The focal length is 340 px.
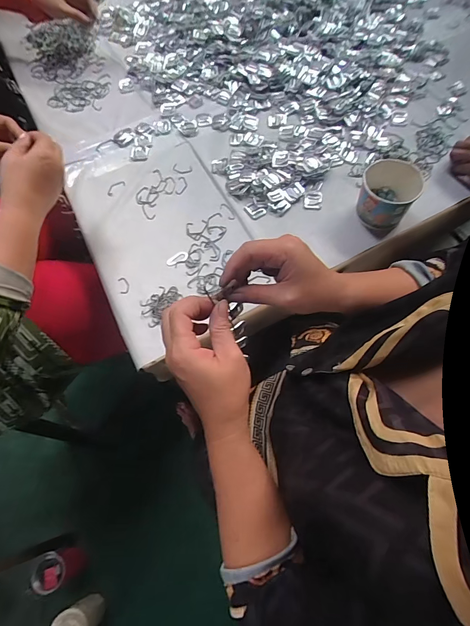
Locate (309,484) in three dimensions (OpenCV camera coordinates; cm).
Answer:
(5.0, 11.5, 23.1)

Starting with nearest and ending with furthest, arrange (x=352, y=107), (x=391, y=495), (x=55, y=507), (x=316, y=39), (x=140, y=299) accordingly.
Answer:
(x=391, y=495) < (x=140, y=299) < (x=352, y=107) < (x=316, y=39) < (x=55, y=507)

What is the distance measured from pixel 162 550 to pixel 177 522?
10.2 cm

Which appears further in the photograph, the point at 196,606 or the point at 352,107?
the point at 196,606

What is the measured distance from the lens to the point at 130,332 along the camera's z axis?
546 mm

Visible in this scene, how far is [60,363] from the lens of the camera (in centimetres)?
63.3

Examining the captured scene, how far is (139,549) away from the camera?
1.28 meters

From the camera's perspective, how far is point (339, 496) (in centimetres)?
20.4

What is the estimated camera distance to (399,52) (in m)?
0.83

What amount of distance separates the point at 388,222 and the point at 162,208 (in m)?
0.40

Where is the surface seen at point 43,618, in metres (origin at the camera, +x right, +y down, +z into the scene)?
(-0.631, 1.008, 1.135)

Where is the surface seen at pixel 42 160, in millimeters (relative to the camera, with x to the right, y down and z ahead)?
(-258, -205, 461)

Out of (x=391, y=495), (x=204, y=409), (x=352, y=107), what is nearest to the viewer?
(x=391, y=495)

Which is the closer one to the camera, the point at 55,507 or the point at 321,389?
the point at 321,389

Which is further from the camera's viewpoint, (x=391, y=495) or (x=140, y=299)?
(x=140, y=299)

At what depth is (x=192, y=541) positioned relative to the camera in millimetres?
1337

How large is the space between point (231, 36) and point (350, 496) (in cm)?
96.7

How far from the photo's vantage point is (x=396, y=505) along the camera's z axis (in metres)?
0.18

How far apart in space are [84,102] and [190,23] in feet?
1.15

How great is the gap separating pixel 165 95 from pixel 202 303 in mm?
665

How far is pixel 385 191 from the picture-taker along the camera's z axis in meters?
0.61

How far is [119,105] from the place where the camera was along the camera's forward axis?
0.77 meters

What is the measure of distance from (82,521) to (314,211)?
131.3cm
